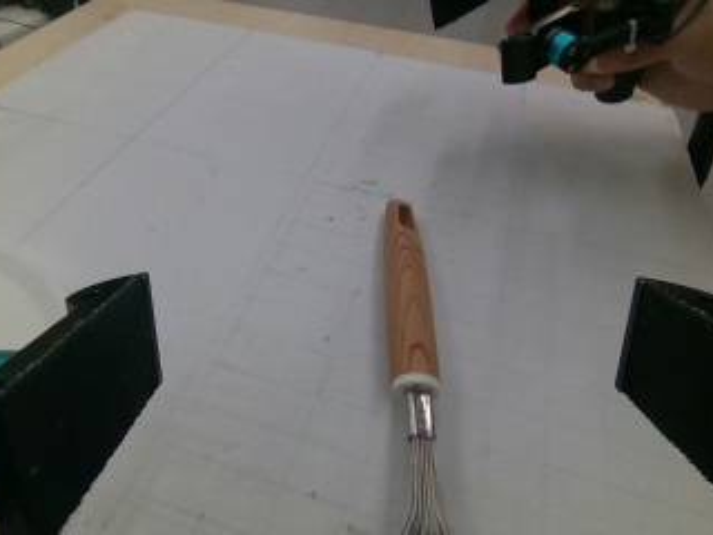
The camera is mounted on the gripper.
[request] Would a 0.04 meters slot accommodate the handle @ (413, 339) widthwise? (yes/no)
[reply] Yes.
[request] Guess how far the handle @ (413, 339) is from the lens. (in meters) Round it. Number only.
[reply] 0.20
